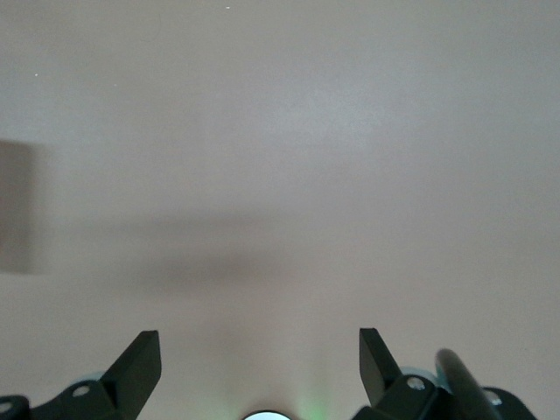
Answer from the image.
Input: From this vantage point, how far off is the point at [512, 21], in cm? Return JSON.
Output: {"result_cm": 59}
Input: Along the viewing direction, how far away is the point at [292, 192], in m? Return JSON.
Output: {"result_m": 0.63}
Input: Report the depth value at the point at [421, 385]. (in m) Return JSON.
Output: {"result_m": 0.11}
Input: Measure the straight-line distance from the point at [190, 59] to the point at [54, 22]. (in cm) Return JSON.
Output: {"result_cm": 24}
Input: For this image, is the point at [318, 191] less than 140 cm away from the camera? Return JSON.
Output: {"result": true}
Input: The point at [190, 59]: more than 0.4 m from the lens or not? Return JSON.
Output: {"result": true}
